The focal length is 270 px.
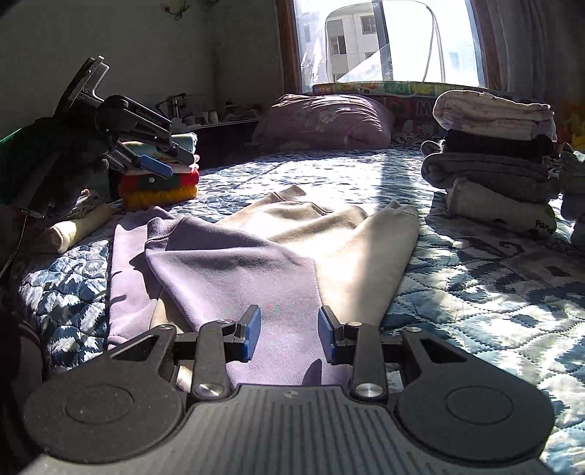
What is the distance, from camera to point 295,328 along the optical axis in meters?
0.190

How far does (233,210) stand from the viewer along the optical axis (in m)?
0.472

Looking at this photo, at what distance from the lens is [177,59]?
1660 mm

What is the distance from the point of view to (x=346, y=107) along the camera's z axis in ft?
3.959

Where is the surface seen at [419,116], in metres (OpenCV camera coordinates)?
(0.826, -0.824, 1.433)

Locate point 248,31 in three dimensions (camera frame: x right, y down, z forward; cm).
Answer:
(-33.1, -177.4, 171.7)

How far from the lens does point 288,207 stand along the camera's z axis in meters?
0.399

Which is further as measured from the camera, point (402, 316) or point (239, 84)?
point (239, 84)

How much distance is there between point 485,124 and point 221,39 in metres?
2.403

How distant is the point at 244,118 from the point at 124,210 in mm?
1447

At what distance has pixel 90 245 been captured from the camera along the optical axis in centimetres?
39.8

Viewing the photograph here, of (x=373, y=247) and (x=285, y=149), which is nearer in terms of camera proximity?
(x=373, y=247)

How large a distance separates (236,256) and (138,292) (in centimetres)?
11.6

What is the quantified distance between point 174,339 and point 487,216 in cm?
42.6

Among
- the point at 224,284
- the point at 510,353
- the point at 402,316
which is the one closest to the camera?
the point at 510,353

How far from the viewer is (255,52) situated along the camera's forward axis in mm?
1783

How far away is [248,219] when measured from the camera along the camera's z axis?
378 mm
